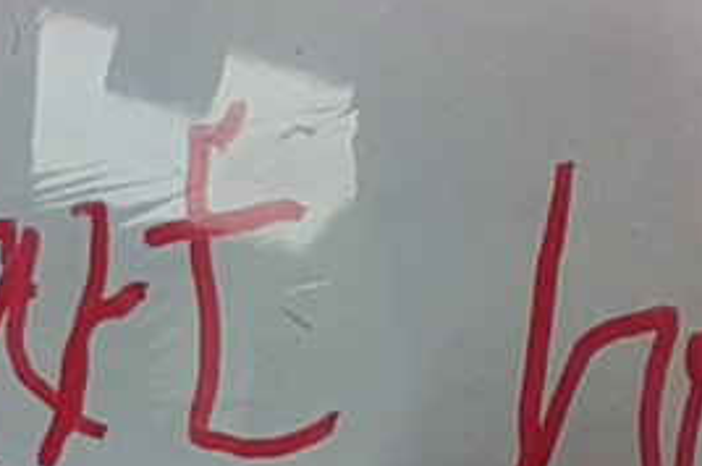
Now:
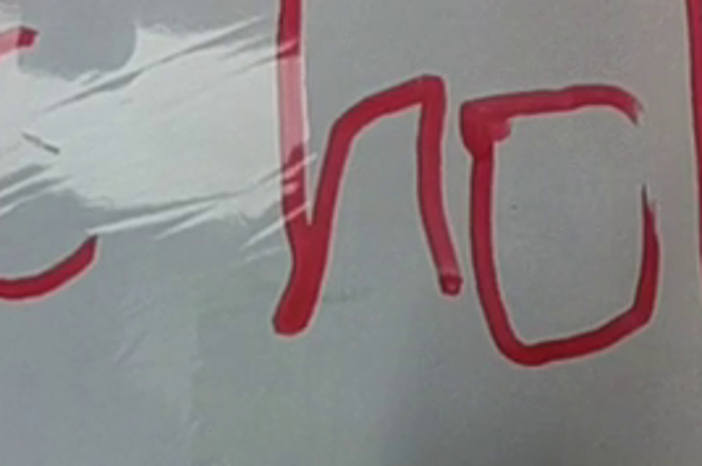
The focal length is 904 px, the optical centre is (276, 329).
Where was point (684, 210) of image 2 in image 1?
out of view
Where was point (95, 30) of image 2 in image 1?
[366, 217]
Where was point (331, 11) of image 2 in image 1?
[591, 236]
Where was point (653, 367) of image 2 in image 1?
out of view
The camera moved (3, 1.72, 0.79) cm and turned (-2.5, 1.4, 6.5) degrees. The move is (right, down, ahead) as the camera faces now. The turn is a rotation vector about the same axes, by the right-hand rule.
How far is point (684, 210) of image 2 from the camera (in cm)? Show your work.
In image 1: out of view, so can't triangulate
Depth by eye ≈ 10.6 cm
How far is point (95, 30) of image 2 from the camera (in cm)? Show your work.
In image 1: (366, 217)
Lens distortion: too large to triangulate
Depth by eye ≈ 10.9 cm
